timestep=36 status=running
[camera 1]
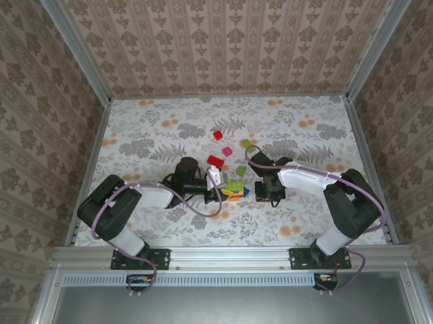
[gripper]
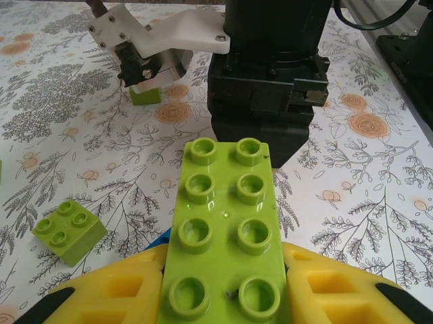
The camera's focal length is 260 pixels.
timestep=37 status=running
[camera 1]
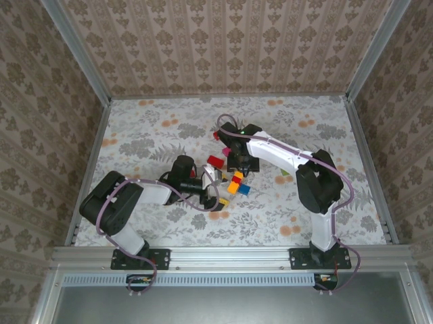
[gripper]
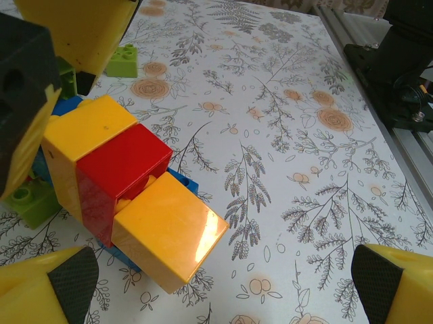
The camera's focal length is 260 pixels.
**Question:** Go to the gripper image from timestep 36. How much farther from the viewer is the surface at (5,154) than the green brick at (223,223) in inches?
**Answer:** 6.7 inches

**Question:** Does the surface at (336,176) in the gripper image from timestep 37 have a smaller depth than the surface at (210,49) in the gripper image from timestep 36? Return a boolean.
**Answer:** false

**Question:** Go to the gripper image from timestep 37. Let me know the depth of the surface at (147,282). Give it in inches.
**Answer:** 5.9 inches

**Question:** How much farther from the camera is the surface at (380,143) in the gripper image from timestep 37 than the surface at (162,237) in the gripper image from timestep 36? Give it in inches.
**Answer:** 4.3 inches

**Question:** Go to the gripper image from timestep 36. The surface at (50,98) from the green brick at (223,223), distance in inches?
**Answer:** 12.5 inches

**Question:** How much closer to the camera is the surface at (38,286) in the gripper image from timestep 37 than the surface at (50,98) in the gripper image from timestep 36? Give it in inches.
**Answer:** 9.5 inches

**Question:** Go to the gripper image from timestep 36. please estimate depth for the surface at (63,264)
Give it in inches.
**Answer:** 6.9 inches

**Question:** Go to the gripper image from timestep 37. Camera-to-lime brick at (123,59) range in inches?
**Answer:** 10.8 inches

